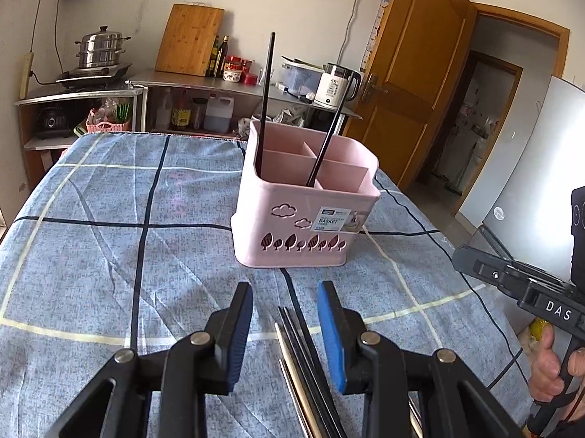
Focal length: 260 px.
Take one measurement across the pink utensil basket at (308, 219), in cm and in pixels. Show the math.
Actual size ≈ 17.5 cm
Edges: (293, 267), (321, 131)
Size in pixels = √((321 - 293)² + (267 - 131)²) = 139 px
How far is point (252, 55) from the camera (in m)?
1.334
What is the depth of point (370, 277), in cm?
32.7
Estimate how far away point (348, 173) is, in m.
0.301
